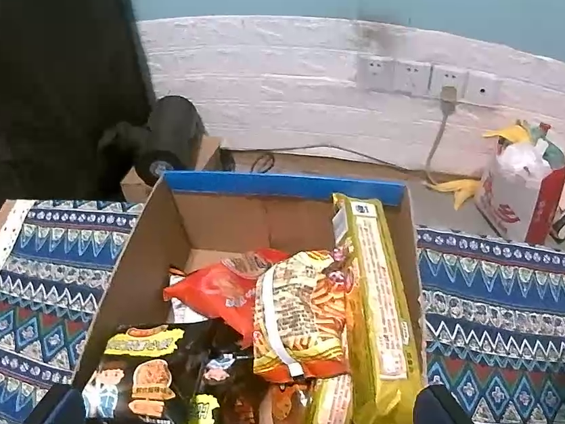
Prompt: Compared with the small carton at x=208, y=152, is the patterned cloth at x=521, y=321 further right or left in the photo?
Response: Right

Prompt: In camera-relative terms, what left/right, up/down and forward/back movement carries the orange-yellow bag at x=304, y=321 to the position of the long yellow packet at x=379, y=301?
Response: 4.6 cm to the right, 1.2 cm up and 0.3 cm back

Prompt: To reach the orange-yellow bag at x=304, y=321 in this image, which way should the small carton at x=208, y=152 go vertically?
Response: Down

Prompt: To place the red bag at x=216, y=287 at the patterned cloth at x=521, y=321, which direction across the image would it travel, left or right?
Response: Right

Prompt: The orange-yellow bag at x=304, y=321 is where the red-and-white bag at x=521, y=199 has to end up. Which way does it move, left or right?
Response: Left

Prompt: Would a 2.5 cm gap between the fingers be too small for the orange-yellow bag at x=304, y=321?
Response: Yes

